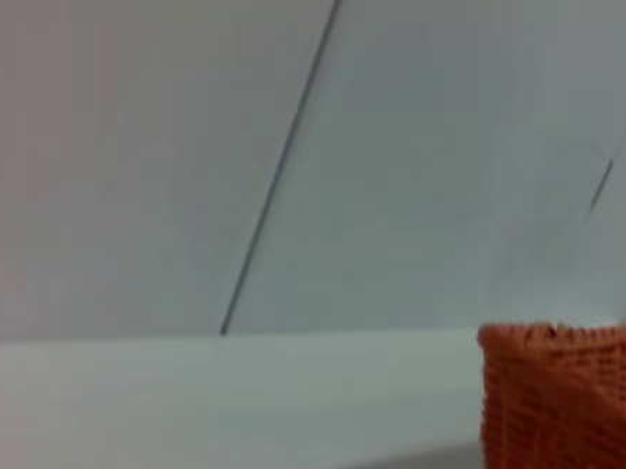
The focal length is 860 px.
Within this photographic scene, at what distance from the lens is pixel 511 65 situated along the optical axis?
591 millimetres

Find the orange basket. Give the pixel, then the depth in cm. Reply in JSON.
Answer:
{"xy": [616, 468], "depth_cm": 34.2}

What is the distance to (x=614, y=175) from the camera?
2.471ft

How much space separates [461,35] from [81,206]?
26.2 cm

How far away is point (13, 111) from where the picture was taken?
395 millimetres

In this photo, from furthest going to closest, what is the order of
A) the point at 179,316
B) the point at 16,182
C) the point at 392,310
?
the point at 392,310 > the point at 179,316 > the point at 16,182

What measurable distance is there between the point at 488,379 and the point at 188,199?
19.2 centimetres

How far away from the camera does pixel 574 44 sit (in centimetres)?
62.8

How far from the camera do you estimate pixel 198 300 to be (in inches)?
20.40

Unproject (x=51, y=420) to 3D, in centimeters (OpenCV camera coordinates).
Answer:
(-12.4, 8.8, 40.1)

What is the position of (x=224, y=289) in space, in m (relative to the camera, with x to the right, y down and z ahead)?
(-0.054, 0.034, 0.528)

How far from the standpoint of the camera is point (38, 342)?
461mm

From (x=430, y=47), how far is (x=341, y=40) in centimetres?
7.2

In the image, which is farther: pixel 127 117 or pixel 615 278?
pixel 615 278

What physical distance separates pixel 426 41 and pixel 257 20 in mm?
122

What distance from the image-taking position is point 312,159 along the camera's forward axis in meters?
0.516

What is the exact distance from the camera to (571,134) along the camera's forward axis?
679 mm

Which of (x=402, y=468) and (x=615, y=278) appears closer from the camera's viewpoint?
(x=402, y=468)
